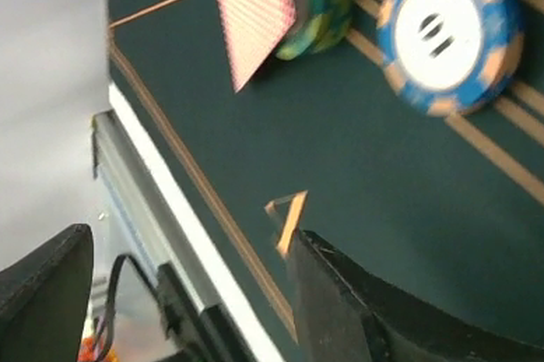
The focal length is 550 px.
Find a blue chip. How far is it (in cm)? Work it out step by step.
Pixel: (451, 30)
Edge pixels: (381, 44), (521, 20)
Span in pixels = √((521 - 381)² + (44 - 20)²) = 142 px
Real span ≈ 3.7 cm
Distance from the camera = focal length · real span / span in pixels = 550 · 3.7 / 142 = 14.3 cm
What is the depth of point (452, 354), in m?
0.065
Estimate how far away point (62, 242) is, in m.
0.126
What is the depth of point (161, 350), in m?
0.511
